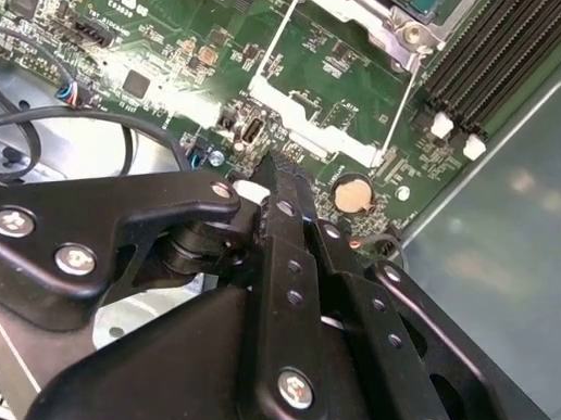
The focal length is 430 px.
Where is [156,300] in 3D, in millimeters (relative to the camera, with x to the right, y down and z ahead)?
(-48, 35, 163)

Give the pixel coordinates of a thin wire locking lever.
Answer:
[270, 50]

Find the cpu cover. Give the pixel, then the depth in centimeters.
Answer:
(383, 13), 18.4 centimeters

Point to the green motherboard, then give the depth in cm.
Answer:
(331, 65), 20.1 cm

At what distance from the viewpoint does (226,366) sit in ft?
0.23

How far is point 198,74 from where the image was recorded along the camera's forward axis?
0.660ft

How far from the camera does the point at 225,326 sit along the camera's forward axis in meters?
0.08

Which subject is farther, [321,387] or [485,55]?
[485,55]

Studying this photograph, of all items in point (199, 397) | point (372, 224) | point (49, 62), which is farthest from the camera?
point (372, 224)

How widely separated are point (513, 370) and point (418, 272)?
7.5 cm

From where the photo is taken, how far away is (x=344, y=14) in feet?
0.59

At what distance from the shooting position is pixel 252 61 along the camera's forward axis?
0.653 feet

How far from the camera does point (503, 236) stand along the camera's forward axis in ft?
0.62

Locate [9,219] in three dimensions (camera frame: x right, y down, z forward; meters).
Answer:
(-0.044, 0.002, 0.067)

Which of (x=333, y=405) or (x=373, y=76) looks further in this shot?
(x=373, y=76)

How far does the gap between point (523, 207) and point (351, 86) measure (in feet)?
0.30

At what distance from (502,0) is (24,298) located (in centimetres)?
21.0

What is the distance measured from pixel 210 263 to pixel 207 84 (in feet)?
0.39

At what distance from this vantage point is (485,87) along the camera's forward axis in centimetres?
20.6

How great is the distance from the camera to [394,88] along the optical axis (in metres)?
0.21
